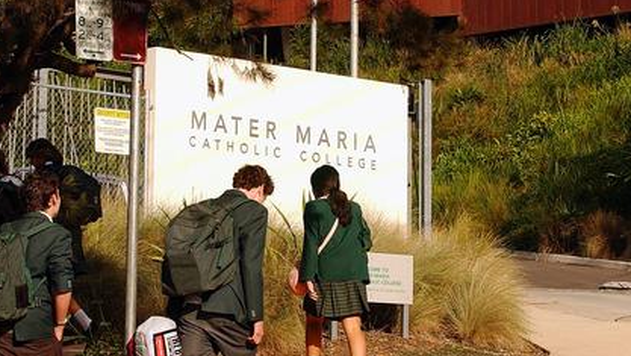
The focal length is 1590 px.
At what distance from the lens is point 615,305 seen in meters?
19.3

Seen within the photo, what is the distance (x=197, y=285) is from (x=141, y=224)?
19.4 ft

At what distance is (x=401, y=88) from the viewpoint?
17.6 meters

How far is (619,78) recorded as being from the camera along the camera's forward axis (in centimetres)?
3307

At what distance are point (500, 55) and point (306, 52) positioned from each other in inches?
172

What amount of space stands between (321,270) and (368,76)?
22.0m

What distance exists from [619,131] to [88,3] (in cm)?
2279

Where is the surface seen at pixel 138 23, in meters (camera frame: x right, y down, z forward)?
(-0.96, -0.83, 8.60)

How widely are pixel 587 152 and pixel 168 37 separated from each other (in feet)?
64.5

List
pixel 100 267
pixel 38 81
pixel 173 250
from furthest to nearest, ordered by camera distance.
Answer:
pixel 38 81 → pixel 100 267 → pixel 173 250

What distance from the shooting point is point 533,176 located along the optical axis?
97.9 ft

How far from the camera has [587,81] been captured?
33.5 metres

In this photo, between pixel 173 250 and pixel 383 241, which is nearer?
pixel 173 250

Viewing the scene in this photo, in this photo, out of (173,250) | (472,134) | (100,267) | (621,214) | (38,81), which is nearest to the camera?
(173,250)

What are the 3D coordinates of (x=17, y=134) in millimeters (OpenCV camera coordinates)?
(-3377, -497, 17987)

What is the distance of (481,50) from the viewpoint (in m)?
36.2

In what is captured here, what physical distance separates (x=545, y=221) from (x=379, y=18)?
1699cm

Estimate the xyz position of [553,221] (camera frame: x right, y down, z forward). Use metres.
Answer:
(4.09, 0.76, 27.36)

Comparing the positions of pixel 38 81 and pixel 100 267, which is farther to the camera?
pixel 38 81

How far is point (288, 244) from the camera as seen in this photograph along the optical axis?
1449cm

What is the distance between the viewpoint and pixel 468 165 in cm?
3129

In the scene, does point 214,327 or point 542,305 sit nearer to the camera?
point 214,327

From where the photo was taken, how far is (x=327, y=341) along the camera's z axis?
14515 millimetres
